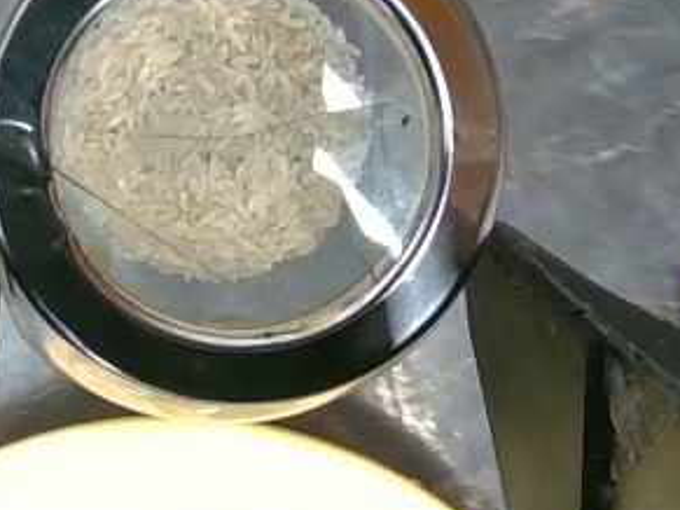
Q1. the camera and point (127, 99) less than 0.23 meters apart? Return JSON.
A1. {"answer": true}

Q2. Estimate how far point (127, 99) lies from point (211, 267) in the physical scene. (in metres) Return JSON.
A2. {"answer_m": 0.027}

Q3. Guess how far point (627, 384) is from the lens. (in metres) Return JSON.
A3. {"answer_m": 0.088}

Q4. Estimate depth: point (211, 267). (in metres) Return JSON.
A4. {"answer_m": 0.130}

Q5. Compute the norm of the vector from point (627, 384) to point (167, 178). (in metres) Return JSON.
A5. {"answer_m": 0.069}

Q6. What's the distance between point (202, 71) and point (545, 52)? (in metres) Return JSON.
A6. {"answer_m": 0.124}

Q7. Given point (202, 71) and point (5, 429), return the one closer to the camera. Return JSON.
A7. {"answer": "point (202, 71)"}

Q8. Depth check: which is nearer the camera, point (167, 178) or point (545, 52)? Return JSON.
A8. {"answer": "point (167, 178)"}

